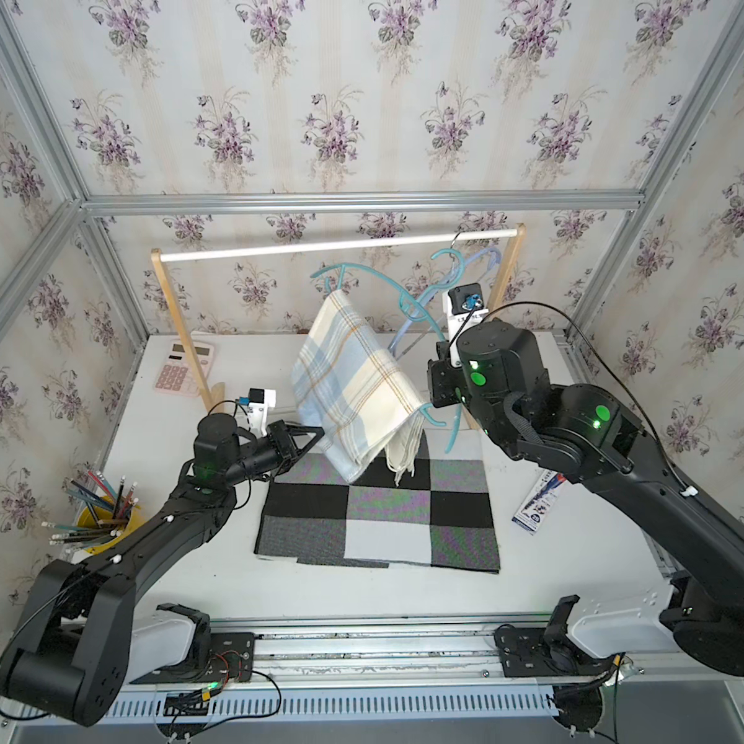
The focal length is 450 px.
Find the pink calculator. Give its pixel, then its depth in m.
(175, 375), 1.117 m
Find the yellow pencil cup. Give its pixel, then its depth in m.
(92, 511), 0.802 m
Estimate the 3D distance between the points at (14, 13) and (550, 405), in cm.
99.4
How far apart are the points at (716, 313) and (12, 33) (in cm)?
130.5
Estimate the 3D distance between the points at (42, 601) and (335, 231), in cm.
87.3
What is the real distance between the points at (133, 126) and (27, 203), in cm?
24.2
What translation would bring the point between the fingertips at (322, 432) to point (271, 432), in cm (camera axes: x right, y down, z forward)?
-7.6, -1.0, -7.9
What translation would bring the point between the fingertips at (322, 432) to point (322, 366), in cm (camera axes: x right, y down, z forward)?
0.2, -11.6, -1.5
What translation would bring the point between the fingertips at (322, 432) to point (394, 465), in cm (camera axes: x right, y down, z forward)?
12.7, 5.6, -1.6
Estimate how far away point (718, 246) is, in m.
0.83
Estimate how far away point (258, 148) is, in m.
0.91
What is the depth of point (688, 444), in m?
0.89
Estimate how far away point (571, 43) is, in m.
0.78
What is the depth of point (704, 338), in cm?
86.1
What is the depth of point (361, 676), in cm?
74.1
